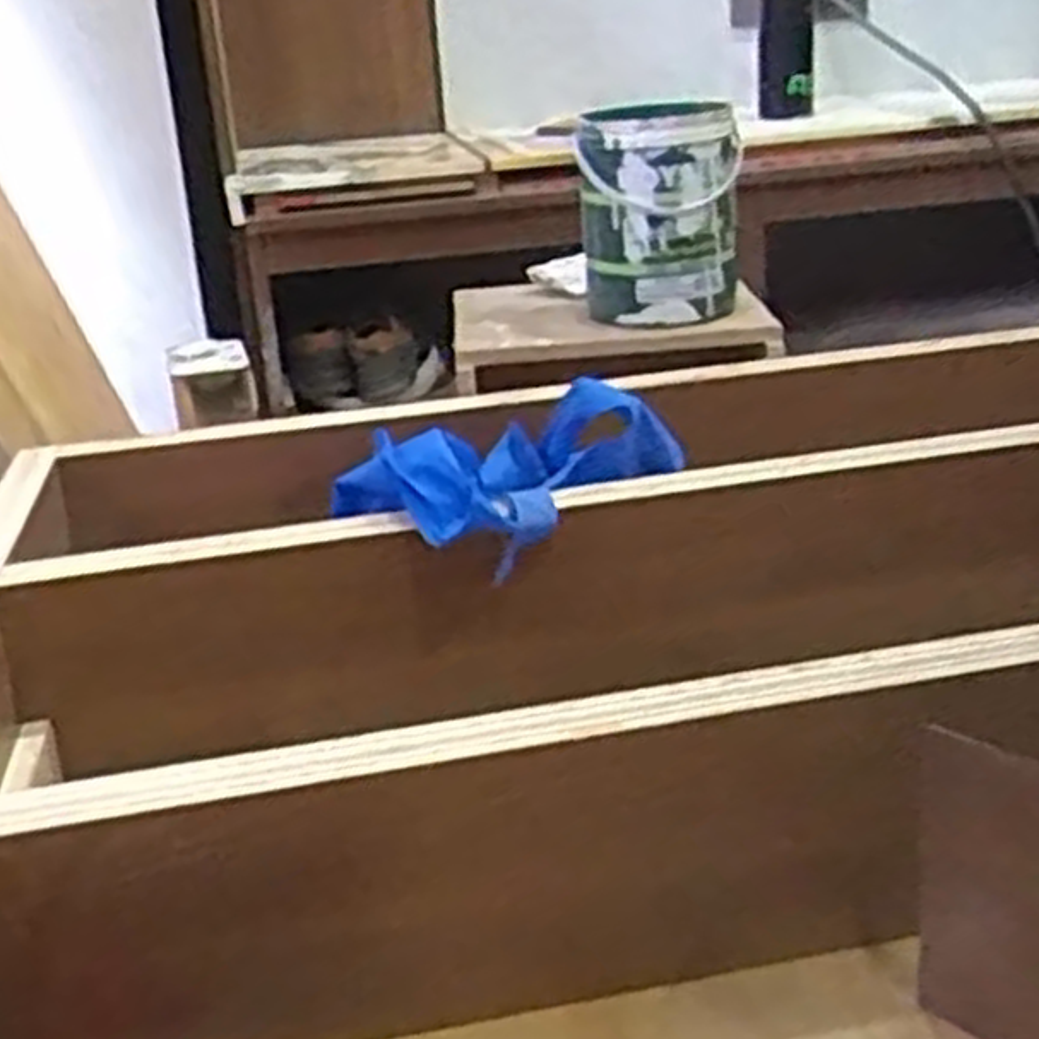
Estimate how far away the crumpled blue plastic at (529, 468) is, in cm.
89.8
